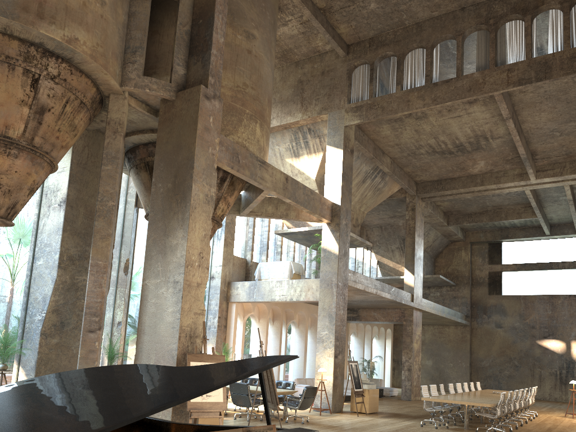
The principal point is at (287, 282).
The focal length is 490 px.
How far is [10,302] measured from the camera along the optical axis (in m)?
40.7

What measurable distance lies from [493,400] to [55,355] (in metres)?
10.6

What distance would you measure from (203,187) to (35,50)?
135 inches

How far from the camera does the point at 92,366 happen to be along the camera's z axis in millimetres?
8742

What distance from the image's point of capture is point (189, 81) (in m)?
9.66

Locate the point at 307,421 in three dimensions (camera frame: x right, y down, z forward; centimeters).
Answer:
(48, 339, 1211)

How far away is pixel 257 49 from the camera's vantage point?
12342 mm

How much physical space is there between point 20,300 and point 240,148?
38871 millimetres

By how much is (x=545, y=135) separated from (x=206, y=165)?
41.9ft

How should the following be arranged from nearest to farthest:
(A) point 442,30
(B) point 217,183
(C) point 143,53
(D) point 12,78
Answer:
1. (D) point 12,78
2. (C) point 143,53
3. (B) point 217,183
4. (A) point 442,30

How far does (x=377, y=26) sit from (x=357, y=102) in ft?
7.36

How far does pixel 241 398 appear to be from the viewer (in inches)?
460

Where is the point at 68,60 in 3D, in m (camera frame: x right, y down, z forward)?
(-3.74, -3.78, 8.41)

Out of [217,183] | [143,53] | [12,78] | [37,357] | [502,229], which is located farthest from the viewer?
[502,229]

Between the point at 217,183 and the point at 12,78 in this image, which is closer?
the point at 12,78

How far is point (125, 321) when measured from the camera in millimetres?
14400

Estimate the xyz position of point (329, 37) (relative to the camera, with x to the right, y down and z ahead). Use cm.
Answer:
(127, -743, 1496)

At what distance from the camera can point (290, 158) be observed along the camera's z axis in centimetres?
1772

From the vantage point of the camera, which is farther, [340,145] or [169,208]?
[340,145]

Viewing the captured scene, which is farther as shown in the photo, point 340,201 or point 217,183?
point 340,201

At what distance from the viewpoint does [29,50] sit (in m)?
7.99

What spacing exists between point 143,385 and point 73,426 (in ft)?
1.52

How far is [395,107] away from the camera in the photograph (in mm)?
14602
